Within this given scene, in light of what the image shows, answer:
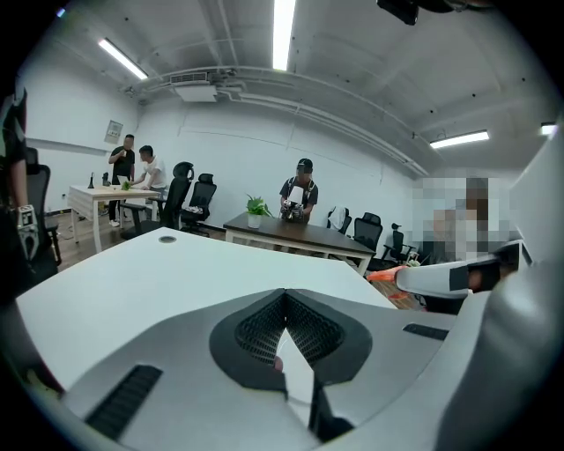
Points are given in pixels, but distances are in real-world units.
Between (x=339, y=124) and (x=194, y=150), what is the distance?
9.718 ft

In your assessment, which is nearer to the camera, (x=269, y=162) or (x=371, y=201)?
(x=269, y=162)

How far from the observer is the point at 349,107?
85.18 inches

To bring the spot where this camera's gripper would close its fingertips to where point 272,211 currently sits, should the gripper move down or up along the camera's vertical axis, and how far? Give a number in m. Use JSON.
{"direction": "up", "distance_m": 0.320}

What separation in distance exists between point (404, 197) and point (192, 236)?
14.776ft

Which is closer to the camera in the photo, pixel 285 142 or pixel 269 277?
pixel 269 277

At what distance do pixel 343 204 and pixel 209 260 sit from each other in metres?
2.95

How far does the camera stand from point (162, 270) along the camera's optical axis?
25.9 centimetres

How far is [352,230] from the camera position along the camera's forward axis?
9.564 feet

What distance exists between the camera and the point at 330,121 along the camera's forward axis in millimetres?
2017

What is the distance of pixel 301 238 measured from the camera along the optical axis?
91.0 cm

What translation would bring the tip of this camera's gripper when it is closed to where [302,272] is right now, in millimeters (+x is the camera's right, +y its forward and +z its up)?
(61, 343, -116)

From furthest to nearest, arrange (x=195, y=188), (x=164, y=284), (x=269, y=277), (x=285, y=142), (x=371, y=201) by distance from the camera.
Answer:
1. (x=371, y=201)
2. (x=285, y=142)
3. (x=195, y=188)
4. (x=269, y=277)
5. (x=164, y=284)

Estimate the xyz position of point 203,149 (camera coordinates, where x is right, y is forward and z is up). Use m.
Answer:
(-1.668, 2.322, 1.581)

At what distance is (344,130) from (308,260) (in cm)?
278.6

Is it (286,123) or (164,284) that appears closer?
(164,284)

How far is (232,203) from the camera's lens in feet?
8.56

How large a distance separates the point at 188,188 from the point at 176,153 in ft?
6.85

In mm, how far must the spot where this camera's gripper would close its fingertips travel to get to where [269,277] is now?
291

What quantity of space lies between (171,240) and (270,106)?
105.94 inches

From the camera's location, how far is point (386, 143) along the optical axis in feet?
6.73

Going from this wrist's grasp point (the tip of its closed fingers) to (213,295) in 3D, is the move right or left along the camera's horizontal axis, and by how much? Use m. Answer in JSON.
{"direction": "left", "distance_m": 0.161}

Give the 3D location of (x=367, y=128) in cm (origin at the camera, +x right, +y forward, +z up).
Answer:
(195.9, 240.1, 226.3)

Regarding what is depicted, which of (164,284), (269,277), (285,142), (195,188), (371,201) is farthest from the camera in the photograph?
(371,201)

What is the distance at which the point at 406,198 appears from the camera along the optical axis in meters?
2.92

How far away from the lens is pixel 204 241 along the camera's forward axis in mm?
484

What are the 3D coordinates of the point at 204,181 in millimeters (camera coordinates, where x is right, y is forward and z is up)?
(-1412, 2120, 769)
